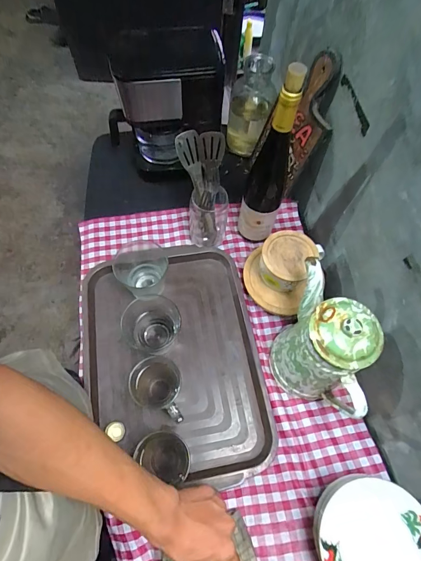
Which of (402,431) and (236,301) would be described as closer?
(402,431)

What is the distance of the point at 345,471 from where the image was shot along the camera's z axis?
503 mm

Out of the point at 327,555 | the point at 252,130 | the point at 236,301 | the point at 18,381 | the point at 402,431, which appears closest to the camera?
the point at 18,381

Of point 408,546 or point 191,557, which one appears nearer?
point 191,557

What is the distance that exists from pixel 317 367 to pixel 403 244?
20.5cm

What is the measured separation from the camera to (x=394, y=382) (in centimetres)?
51.1

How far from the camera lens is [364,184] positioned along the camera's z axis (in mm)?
515

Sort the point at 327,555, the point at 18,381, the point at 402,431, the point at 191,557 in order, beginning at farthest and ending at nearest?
the point at 402,431 → the point at 327,555 → the point at 191,557 → the point at 18,381

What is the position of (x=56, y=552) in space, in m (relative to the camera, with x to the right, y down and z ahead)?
(-0.154, 0.273, 0.325)

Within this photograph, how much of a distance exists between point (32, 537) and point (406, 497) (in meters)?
0.44

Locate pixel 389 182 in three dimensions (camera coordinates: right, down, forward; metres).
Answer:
(0.252, -0.137, 0.457)

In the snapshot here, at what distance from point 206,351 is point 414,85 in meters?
0.49

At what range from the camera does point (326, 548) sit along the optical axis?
40.2 centimetres

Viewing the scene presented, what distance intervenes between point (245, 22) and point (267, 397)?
2.41 metres

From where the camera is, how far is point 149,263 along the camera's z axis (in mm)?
645

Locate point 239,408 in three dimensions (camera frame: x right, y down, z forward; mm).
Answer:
(50, 221, 562)

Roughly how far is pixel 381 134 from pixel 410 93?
66 millimetres

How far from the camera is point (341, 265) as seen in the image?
614 millimetres

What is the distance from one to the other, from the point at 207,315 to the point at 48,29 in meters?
1.96

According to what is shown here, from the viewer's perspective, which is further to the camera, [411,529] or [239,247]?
[239,247]

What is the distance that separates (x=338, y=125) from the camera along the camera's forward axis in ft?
1.90

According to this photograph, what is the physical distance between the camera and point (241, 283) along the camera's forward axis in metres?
0.66

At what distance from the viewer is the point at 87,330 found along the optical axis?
61.9 cm
